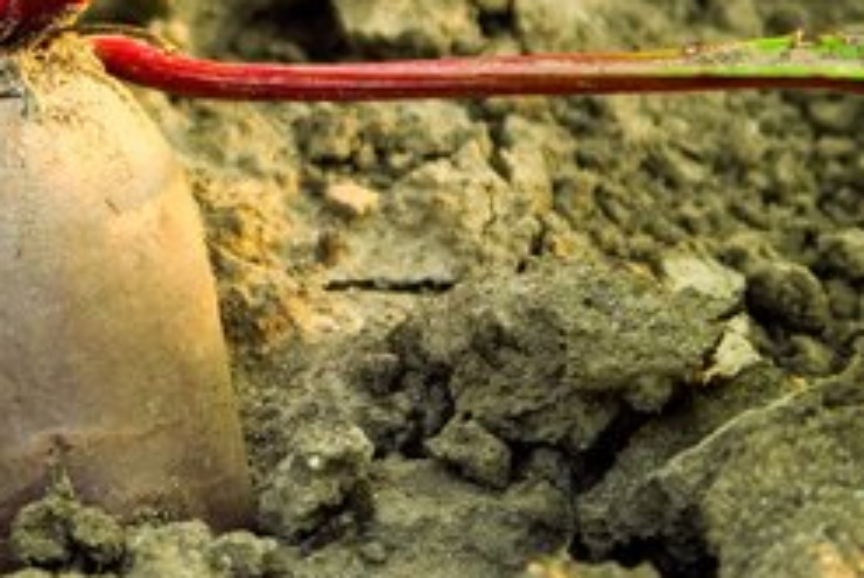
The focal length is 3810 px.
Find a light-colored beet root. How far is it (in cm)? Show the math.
Location: (43, 310)
Edge pixels: (1, 64), (85, 499)
Apparent size = √((85 − 1)² + (499 − 64)²) = 443 px
Physical size ≈ 7.8 cm
Distance from the camera = focal length × physical size / apparent size = 3810 × 7.8 / 443 = 67.1 cm
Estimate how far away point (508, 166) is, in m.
0.775
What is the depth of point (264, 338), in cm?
72.4
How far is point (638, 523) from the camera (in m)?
0.669
